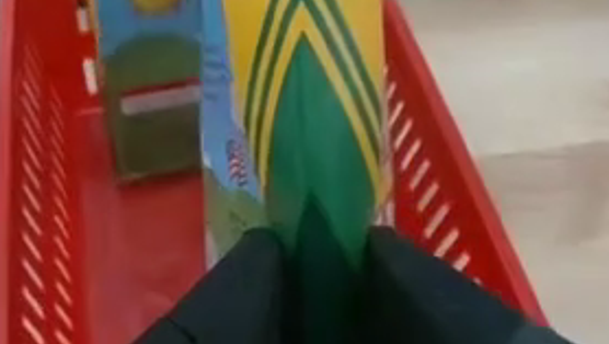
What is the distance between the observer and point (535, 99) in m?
0.276

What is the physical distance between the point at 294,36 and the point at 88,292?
13.3 centimetres

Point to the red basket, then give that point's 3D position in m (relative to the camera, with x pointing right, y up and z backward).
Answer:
[27, 193], at (-0.068, -0.005, -0.170)

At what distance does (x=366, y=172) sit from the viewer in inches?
3.89

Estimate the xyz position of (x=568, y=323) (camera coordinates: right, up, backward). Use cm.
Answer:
(7.9, -4.5, -22.1)

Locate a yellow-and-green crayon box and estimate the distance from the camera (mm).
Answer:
(290, 18), 93 mm

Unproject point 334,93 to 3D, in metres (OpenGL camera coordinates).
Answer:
(0.004, 0.011, -0.095)

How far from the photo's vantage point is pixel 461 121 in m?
0.264

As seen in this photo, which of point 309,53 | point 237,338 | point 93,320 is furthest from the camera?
point 93,320

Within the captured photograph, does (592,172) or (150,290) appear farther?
(592,172)

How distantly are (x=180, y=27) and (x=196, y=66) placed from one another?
0.55 inches

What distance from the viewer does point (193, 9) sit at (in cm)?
17.4

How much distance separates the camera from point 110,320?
197 mm

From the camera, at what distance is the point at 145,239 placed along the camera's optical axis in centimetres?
21.2

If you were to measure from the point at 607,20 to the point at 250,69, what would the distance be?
257mm

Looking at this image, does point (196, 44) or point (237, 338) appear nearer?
point (237, 338)

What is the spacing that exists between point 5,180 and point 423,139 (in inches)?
4.17

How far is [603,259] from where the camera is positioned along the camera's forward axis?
23.7cm

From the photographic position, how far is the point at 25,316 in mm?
151
